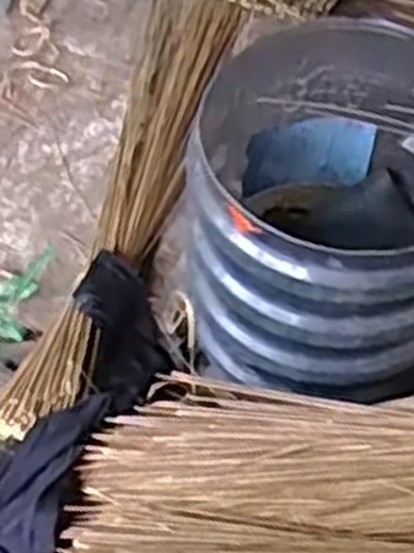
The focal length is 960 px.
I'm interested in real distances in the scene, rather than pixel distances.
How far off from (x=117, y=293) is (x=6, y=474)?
223 mm

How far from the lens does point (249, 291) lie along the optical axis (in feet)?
2.634

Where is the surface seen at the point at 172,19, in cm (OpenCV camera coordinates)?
(-4.5, -32.9, 126.2)

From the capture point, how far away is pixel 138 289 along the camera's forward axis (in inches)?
39.17

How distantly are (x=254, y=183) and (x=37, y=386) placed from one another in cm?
29.5

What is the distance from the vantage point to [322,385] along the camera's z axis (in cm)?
84.7

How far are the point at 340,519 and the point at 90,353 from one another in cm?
29.9

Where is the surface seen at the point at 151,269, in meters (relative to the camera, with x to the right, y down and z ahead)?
(-0.060, -0.007, 1.043)

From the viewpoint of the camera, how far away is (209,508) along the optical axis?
2.600ft

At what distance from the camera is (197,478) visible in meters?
0.801

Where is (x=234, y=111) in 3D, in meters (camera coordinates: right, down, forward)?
(0.024, -0.145, 0.863)

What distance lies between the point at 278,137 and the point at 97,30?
1.397 ft

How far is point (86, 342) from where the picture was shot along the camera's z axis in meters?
0.922

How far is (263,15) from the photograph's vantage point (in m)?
0.997

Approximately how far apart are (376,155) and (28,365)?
0.394 m

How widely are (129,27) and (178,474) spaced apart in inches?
26.36

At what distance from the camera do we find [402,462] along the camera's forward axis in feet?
2.416

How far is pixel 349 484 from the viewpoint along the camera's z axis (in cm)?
74.7
